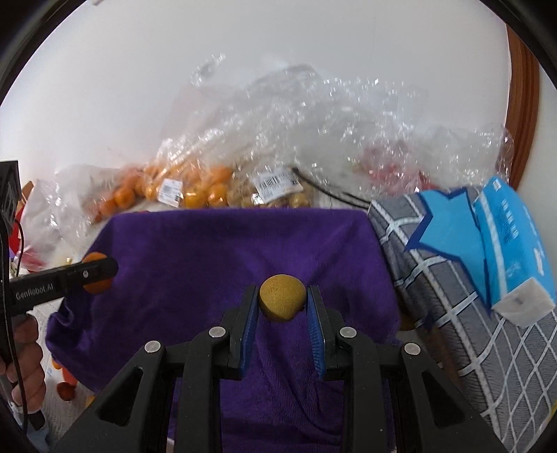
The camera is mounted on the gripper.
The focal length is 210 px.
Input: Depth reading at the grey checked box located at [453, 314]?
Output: I'd say 10 centimeters.
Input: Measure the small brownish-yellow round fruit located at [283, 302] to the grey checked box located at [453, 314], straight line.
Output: Close to 12 centimeters.
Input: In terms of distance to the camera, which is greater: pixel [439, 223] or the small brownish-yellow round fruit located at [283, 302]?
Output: It's pixel [439, 223].
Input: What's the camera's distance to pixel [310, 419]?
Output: About 10 centimeters from the camera.
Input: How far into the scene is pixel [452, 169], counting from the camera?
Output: I'd estimate 25 centimeters.
